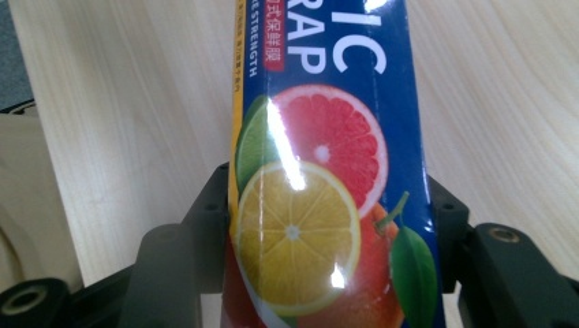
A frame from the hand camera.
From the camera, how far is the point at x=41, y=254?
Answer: About 26.3 centimeters.
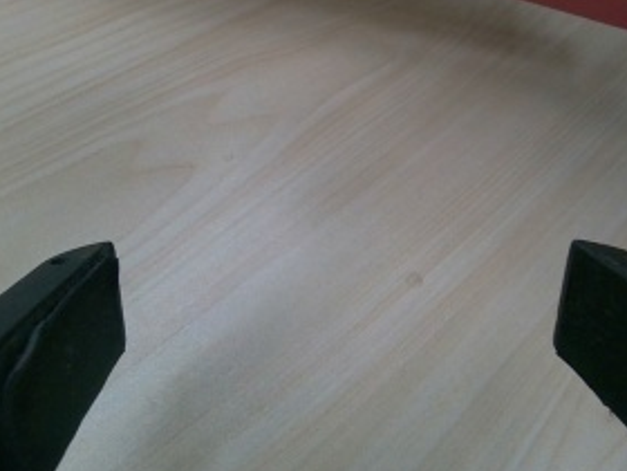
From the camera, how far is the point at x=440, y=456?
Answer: About 15.7 centimeters.
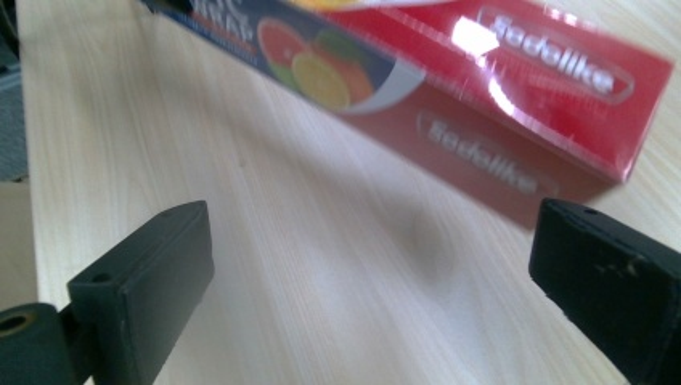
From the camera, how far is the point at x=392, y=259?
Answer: About 22.7 centimeters.
